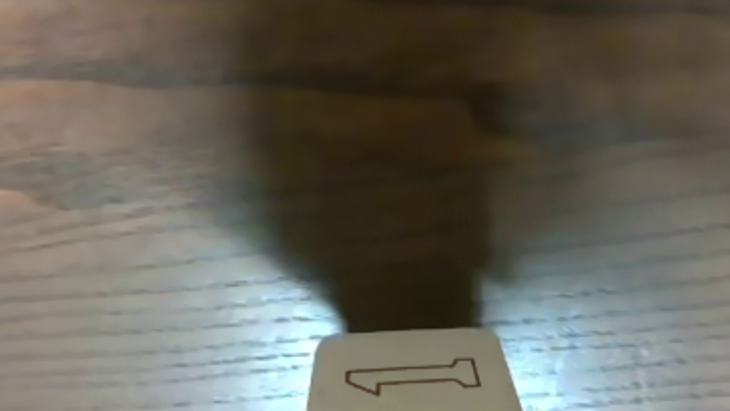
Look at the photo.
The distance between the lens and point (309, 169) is 11.6 centimetres.
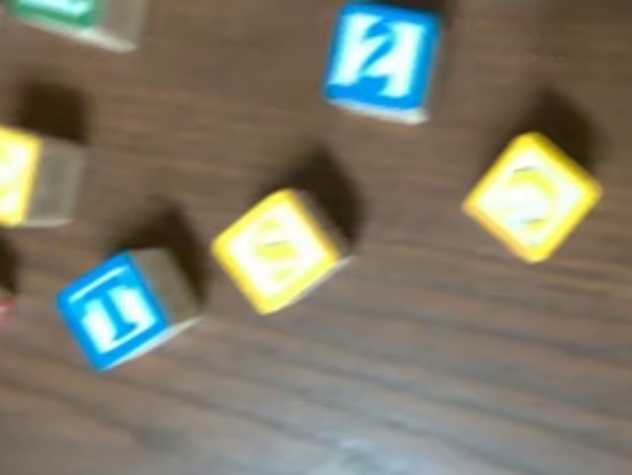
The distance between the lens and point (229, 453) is 28.1 centimetres.
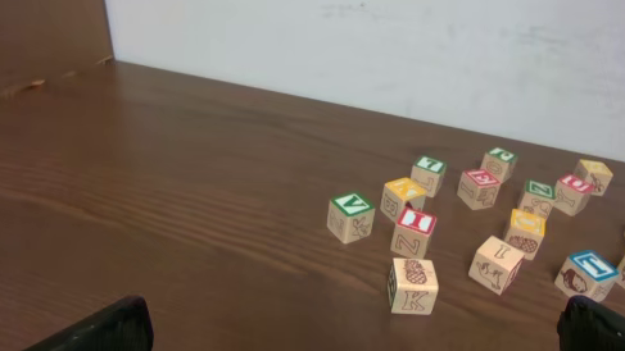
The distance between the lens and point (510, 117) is 56.7 centimetres.
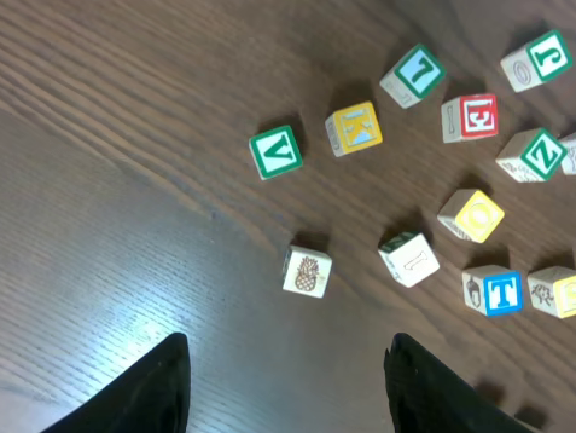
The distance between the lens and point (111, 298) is 30.0 centimetres.
